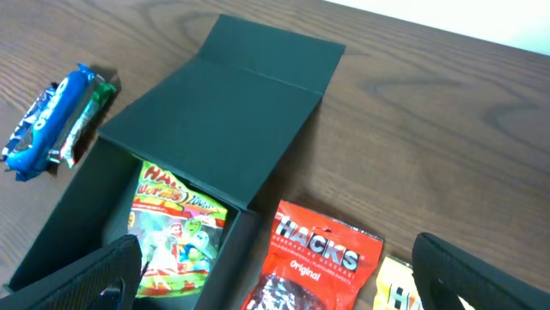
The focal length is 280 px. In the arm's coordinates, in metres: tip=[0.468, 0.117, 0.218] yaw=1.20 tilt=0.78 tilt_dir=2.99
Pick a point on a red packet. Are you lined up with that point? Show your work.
Red packet: at (323, 254)
Where the gripper would land if lowered vertically: (315, 251)
Offset right in the picture ≈ 0.008 m
Offset up in the picture ≈ -0.002 m
Picture right, in the arm's axes = (cos(yaw), sin(yaw)) = (cos(1.20), sin(1.20)) = (0.362, 0.932)
Picture up, in the arm's axes = (-sin(yaw), cos(yaw)) = (-0.932, 0.362)
Move = offset right × picture right + offset up × picture up = 0.008 × (0.362, 0.932) + (-0.002) × (-0.932, 0.362) = (0.005, 0.007) m
New position = tip + move = (0.468, 0.117) + (0.005, 0.007) = (0.473, 0.124) m
Length of the move = √(0.005² + 0.007²) = 0.009 m
Lined up (within 0.02 m)? 0.009 < 0.02, so yes
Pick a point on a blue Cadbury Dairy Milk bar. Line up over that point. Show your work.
Blue Cadbury Dairy Milk bar: at (26, 160)
Where the gripper would land if lowered vertically: (315, 251)
Offset right in the picture ≈ -0.389 m
Offset up in the picture ≈ 0.114 m
Picture right, in the arm's axes = (cos(yaw), sin(yaw)) = (cos(1.20), sin(1.20)) = (0.362, 0.932)
Picture up, in the arm's axes = (-sin(yaw), cos(yaw)) = (-0.932, 0.362)
Move = offset right × picture right + offset up × picture up = -0.389 × (0.362, 0.932) + 0.114 × (-0.932, 0.362) = (-0.247, -0.321) m
New position = tip + move = (0.468, 0.117) + (-0.247, -0.321) = (0.221, -0.204) m
Length of the move = √((-0.247)² + (-0.321)²) = 0.405 m
Lined up already (within 0.02 m)? 0.405 ≥ 0.02, so no
